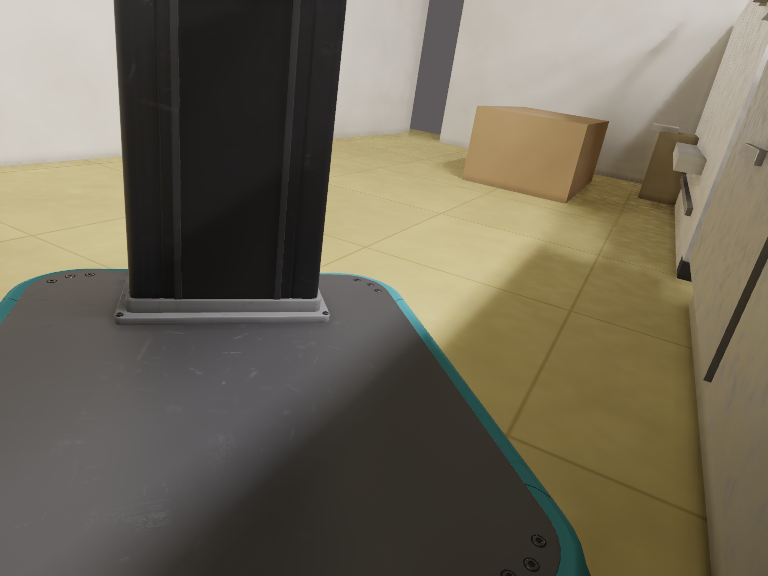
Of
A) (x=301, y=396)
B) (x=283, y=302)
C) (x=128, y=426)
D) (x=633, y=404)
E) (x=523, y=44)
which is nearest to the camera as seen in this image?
(x=128, y=426)

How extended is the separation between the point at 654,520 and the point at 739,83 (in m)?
1.728

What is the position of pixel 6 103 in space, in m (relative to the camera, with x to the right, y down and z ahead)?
(-1.263, -0.617, 1.741)

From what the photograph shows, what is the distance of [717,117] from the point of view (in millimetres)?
2180

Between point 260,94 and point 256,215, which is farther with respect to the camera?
point 256,215

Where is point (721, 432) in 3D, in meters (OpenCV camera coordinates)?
(0.449, 0.192, 0.692)

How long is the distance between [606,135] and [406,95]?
5.270ft

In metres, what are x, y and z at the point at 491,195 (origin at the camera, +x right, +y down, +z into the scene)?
(0.519, -0.447, 2.512)

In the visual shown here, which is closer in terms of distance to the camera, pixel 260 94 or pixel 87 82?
pixel 260 94

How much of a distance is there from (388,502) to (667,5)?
12.981ft

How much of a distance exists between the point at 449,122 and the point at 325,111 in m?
3.937

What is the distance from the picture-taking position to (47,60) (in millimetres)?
1812

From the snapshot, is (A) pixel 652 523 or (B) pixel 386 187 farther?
(B) pixel 386 187

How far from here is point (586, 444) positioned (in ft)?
2.675

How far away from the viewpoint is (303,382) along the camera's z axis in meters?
0.391

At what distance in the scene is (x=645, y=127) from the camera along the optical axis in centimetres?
351.8

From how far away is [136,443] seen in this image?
1.015ft

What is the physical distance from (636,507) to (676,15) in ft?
11.758

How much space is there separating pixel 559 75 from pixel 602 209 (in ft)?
5.128

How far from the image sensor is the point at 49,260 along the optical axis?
115.3cm

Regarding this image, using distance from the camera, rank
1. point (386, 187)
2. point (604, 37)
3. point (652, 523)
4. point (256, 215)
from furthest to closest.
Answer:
point (604, 37), point (386, 187), point (652, 523), point (256, 215)

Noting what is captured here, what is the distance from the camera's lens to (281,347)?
433 mm

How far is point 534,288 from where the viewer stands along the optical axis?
142.2cm
